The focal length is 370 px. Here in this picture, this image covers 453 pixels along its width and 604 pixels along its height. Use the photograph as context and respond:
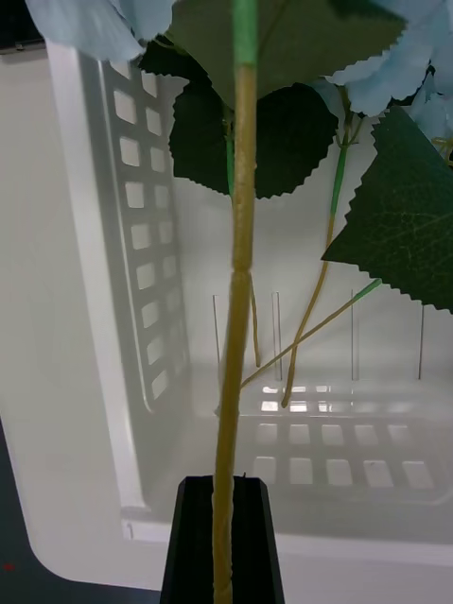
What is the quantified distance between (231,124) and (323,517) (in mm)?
234

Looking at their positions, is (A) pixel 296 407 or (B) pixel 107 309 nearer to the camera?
(B) pixel 107 309

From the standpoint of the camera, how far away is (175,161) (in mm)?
226

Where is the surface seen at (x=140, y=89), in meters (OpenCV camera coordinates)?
(-0.056, -0.138, 0.238)

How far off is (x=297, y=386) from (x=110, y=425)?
0.15 m

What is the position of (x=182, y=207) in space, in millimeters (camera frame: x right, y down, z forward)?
(-34, -73, 288)

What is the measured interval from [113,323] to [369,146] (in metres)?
0.21

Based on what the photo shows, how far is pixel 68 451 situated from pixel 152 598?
195mm

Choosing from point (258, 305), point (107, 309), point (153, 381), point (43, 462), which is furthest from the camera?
point (43, 462)

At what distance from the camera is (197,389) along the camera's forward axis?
320 millimetres

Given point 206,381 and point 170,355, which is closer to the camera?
point 170,355

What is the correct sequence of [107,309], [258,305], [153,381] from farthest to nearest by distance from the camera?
1. [258,305]
2. [153,381]
3. [107,309]

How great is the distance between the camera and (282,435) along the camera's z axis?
29.1cm

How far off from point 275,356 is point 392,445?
0.350ft

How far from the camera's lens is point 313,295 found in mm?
287

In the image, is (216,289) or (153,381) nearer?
(153,381)

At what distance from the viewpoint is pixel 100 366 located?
21.7cm

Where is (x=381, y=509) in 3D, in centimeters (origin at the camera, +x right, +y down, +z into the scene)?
(9.2, 12.4, 21.9)

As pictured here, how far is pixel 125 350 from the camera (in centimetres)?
21.9

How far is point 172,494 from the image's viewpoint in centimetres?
23.8

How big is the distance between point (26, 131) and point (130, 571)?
449mm

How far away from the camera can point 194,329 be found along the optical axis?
0.31m

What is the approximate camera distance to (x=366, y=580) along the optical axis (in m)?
0.35
